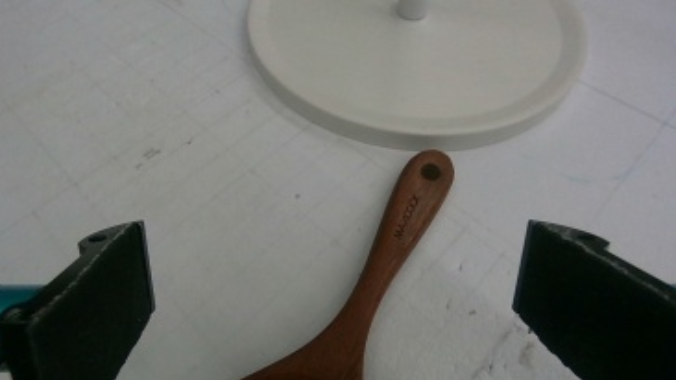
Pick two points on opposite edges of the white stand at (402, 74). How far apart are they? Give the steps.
Physical size ≈ 17.6 cm
Opposite edges: (263, 74), (577, 74)
Size in pixels = 577 - 263 = 314 px
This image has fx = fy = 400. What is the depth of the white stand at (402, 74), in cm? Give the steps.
Depth = focal length · physical size / size in pixels = 400 · 17.6 / 314 = 22.4 cm
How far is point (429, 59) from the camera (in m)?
0.231
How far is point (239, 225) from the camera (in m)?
0.189
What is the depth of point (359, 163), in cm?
20.7
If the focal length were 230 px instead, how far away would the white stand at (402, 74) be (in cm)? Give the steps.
Depth = focal length · physical size / size in pixels = 230 · 17.6 / 314 = 12.9 cm
